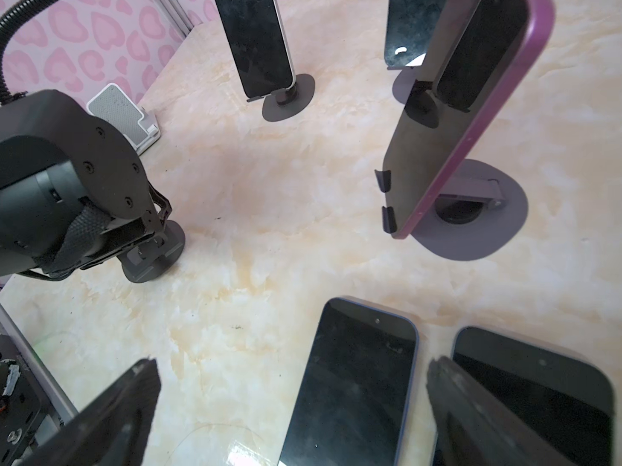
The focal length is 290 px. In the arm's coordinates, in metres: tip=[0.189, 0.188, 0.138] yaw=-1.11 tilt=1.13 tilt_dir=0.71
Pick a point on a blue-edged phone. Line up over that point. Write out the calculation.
Blue-edged phone: at (348, 418)
Spot straight below the gripper: (374, 397)
Offset right in the picture ~ -0.019 m
Offset up in the picture ~ -0.011 m
Picture right, in the arm's axes = (cos(yaw), sin(yaw)) = (cos(-1.11), sin(-1.11)) = (0.445, -0.896)
Picture up, in the arm's axes = (-sin(yaw), cos(yaw)) = (0.896, 0.445)
Move = offset right * picture right + offset up * picture up = -0.019 * (0.445, -0.896) + (-0.011) * (0.896, 0.445) = (-0.018, 0.012) m
Goal = tip + move = (0.189, 0.188) + (-0.018, 0.012) = (0.171, 0.200) m
Distance to move = sqrt((-0.018)**2 + 0.012**2) = 0.022 m
Lined up to begin with (within 0.02 m)? 0.022 >= 0.02, so no
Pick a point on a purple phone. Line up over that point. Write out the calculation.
Purple phone: at (495, 17)
Spot straight below the gripper: (374, 397)
Offset right in the picture ~ 0.095 m
Offset up in the picture ~ 0.104 m
Picture right, in the arm's axes = (cos(yaw), sin(yaw)) = (cos(-1.11), sin(-1.11)) = (0.445, -0.896)
Picture up, in the arm's axes = (-sin(yaw), cos(yaw)) = (0.896, 0.445)
Move = offset right * picture right + offset up * picture up = 0.095 * (0.445, -0.896) + 0.104 * (0.896, 0.445) = (0.135, -0.039) m
Goal = tip + move = (0.189, 0.188) + (0.135, -0.039) = (0.324, 0.149) m
Distance to move = sqrt(0.135**2 + (-0.039)**2) = 0.141 m
Lined up to begin with (within 0.02 m)? 0.141 >= 0.02, so no
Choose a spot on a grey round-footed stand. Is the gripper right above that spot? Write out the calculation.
Grey round-footed stand: at (288, 102)
Spot straight below the gripper: (374, 397)
Offset right in the picture ~ -0.064 m
Offset up in the picture ~ 0.331 m
Picture right, in the arm's axes = (cos(yaw), sin(yaw)) = (cos(-1.11), sin(-1.11)) = (0.445, -0.896)
Picture up, in the arm's axes = (-sin(yaw), cos(yaw)) = (0.896, 0.445)
Move = offset right * picture right + offset up * picture up = -0.064 * (0.445, -0.896) + 0.331 * (0.896, 0.445) = (0.268, 0.205) m
Goal = tip + move = (0.189, 0.188) + (0.268, 0.205) = (0.457, 0.393) m
Distance to move = sqrt(0.268**2 + 0.205**2) = 0.337 m
Lined up (within 0.02 m)? 0.337 >= 0.02, so no
